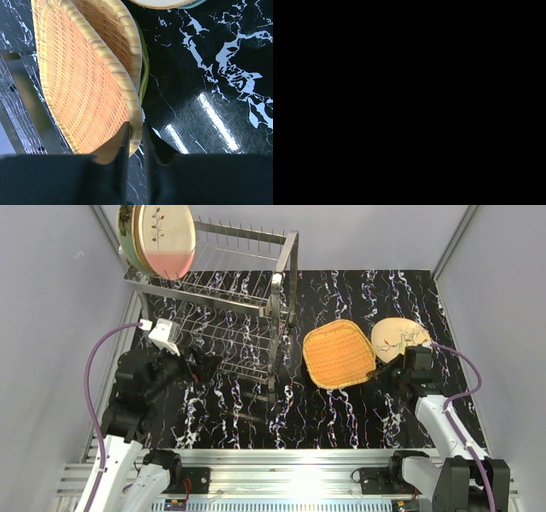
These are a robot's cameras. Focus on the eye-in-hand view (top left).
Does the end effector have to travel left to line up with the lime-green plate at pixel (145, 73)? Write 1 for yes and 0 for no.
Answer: 0
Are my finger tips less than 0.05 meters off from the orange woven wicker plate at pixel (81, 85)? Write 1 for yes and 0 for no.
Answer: 0
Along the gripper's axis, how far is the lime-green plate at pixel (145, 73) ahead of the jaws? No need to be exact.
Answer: 0.08 meters from the fingertips.
